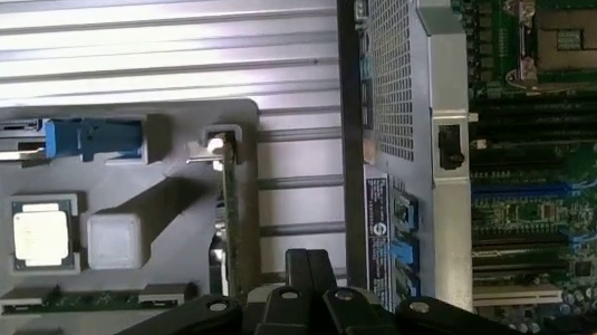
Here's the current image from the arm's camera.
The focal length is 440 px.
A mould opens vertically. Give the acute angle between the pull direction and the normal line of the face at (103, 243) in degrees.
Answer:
1
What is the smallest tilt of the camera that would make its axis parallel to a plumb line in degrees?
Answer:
7
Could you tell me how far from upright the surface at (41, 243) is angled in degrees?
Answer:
88
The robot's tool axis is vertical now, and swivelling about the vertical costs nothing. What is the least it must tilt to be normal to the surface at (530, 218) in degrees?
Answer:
1
